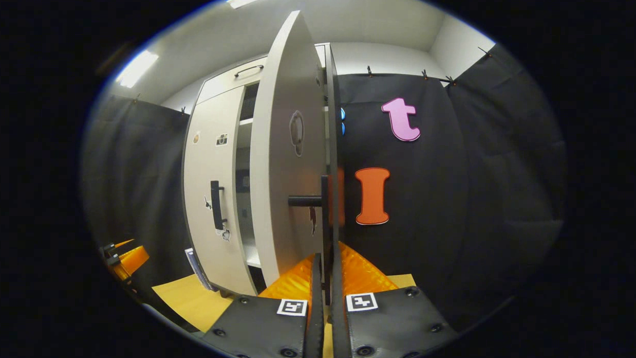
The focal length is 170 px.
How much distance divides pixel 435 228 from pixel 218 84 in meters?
1.26

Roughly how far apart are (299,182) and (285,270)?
0.312ft

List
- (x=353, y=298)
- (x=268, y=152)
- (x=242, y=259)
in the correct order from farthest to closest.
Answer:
1. (x=242, y=259)
2. (x=268, y=152)
3. (x=353, y=298)

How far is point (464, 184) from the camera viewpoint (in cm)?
63.0

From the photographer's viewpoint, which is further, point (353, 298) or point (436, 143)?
point (436, 143)

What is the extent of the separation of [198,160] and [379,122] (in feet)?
2.78

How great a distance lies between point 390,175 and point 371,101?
47.6 centimetres

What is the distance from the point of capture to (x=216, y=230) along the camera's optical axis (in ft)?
1.42

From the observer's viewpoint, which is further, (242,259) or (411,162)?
(411,162)

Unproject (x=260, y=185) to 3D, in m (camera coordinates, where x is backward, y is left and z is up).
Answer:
(-0.106, 0.039, -0.005)

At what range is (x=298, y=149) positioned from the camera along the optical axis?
0.554ft

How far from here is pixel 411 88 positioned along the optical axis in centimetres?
73.6

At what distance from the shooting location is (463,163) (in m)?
0.63

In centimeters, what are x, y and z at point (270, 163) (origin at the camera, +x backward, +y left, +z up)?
(-10.8, 3.2, 1.2)

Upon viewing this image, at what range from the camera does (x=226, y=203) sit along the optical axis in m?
0.42

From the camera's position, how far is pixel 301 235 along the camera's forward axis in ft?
0.53

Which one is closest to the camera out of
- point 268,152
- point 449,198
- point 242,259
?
point 268,152

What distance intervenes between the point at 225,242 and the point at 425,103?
1.19 m

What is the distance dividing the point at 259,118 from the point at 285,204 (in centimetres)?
7.8

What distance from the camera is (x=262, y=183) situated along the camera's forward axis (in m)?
0.10

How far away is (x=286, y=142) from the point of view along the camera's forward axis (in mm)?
134

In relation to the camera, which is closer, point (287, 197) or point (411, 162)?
point (287, 197)

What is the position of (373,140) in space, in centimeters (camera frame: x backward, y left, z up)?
(-79.0, -28.5, 22.4)
